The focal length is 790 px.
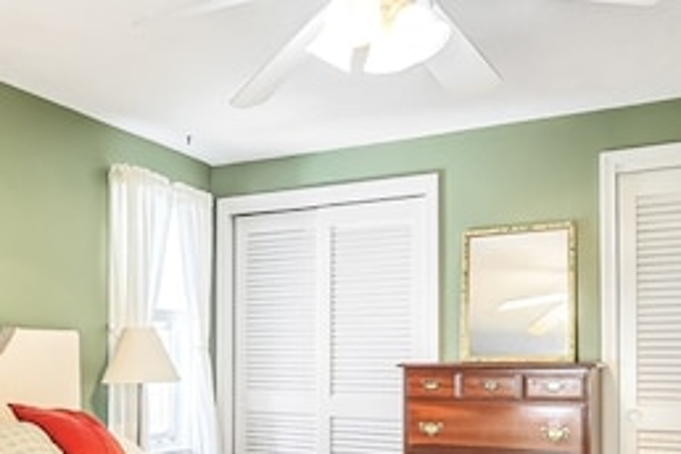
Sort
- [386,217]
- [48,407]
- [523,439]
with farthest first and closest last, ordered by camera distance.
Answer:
1. [386,217]
2. [523,439]
3. [48,407]

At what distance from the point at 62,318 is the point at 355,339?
6.24ft

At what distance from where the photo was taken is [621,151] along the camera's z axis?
465cm

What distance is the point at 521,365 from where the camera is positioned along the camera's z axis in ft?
14.0

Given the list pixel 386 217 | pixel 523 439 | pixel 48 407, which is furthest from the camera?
pixel 386 217

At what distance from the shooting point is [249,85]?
2799 mm

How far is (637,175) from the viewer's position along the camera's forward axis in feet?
15.2

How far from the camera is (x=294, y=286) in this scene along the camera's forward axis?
522 cm

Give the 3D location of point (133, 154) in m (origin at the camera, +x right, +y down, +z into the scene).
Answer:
(-1.21, -0.43, 4.59)

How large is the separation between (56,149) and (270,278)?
5.99 ft

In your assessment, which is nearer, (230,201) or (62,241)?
(62,241)

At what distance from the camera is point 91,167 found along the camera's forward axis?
419 cm

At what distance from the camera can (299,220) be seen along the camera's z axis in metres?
5.25

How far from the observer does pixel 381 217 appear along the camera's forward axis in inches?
199

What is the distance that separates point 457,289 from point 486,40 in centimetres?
163

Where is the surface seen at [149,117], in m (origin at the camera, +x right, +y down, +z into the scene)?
(-1.04, -0.59, 4.31)

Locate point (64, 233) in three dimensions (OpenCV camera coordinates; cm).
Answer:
(-142, 2, 393)

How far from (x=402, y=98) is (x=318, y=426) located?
2050 millimetres

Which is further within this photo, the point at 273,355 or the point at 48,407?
the point at 273,355

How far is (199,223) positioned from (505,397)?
2164 mm

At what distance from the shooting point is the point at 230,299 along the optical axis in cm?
533

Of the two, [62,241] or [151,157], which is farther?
[151,157]

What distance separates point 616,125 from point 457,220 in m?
0.89
